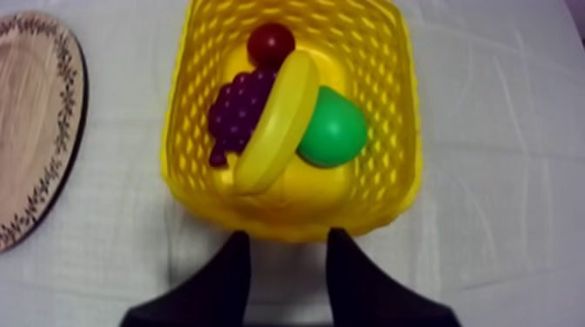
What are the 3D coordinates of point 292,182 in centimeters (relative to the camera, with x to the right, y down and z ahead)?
(-0.8, 1.6, 31.9)

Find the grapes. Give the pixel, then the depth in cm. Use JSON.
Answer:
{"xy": [232, 109], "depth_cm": 27.6}

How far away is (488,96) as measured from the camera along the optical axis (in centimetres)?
38.8

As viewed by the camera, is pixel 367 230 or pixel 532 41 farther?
pixel 532 41

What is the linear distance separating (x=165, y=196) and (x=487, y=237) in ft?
1.157

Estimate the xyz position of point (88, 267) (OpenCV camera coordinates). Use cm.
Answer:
(-20.5, 9.9, 26.8)

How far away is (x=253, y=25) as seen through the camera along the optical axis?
316mm

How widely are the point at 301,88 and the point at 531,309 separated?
400mm

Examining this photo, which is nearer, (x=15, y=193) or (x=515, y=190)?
(x=15, y=193)

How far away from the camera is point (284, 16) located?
1.023ft

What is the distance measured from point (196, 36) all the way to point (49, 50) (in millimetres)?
213

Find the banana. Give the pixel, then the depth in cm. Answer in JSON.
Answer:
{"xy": [277, 117], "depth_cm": 25.4}

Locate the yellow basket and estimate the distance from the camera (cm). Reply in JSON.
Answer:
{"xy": [397, 104], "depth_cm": 27.3}

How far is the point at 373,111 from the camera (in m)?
0.304

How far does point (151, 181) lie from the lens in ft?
0.978

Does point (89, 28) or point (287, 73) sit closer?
point (287, 73)

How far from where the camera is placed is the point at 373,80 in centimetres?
31.2

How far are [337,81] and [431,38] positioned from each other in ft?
0.506

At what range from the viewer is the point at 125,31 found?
12.80 inches

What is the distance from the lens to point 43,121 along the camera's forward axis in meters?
0.281
